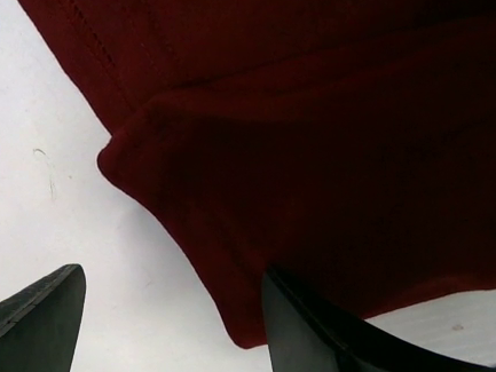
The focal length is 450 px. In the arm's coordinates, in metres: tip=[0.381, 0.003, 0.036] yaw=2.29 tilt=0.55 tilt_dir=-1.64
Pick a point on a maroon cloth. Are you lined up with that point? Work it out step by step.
Maroon cloth: at (332, 112)
Spot straight below the gripper: (188, 254)
Error right in the image ≈ 0.042 m
Error up in the image ≈ 0.055 m
Image right, in the arm's axes = (cos(yaw), sin(yaw)) = (cos(2.29), sin(2.29)) = (-0.659, 0.752)
Image up, in the arm's axes = (-sin(yaw), cos(yaw)) = (-0.752, -0.659)
Move = error right · image right + error up · image up = 0.042 · (-0.659, 0.752) + 0.055 · (-0.752, -0.659) = (-0.069, -0.005) m
New position = tip + move = (0.381, 0.003) + (-0.069, -0.005) = (0.312, -0.002) m
Length of the move = √((-0.069)² + (-0.005)²) = 0.069 m
Lined up (within 0.02 m)? 0.069 ≥ 0.02, so no
